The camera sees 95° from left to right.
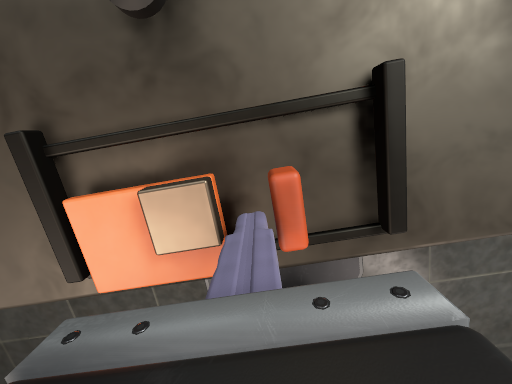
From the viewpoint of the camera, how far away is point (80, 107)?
0.701 ft

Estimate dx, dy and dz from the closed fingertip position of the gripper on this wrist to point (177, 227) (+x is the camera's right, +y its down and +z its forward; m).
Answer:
(-0.064, 0.003, 0.013)

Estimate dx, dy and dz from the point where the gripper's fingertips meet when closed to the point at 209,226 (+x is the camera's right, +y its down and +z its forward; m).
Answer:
(-0.037, 0.002, 0.013)

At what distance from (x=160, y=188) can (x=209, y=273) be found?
9.6 centimetres

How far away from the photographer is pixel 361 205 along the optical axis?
0.235m

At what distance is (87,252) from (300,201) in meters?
0.208

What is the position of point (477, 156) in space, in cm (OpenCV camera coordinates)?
(20.9, -3.4, 22.1)

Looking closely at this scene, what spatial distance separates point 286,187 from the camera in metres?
0.159

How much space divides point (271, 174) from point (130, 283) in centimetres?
18.3

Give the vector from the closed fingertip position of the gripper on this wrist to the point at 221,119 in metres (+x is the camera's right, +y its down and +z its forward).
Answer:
(-0.029, -0.091, 0.024)

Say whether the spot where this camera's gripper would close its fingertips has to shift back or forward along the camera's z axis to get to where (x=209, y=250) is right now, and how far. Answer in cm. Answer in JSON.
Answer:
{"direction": "forward", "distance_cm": 3.8}

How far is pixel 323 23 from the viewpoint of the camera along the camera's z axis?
7.68 inches

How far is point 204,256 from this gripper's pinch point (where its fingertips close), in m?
0.071

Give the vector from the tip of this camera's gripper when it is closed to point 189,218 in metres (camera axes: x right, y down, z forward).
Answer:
(-0.053, -0.005, 0.011)

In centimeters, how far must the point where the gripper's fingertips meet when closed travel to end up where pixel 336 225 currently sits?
10.2

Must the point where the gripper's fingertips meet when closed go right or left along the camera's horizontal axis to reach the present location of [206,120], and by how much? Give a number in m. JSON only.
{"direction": "left", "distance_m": 0.042}

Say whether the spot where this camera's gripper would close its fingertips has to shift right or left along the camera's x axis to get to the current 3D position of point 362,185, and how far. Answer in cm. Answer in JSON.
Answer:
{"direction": "right", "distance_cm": 10.6}

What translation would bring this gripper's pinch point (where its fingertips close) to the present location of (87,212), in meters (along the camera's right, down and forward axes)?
(-0.152, -0.009, 0.030)

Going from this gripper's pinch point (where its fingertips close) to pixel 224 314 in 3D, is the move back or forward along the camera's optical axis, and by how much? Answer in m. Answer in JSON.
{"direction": "back", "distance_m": 0.119}

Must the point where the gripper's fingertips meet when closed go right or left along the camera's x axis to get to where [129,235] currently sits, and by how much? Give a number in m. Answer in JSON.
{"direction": "left", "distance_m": 0.116}
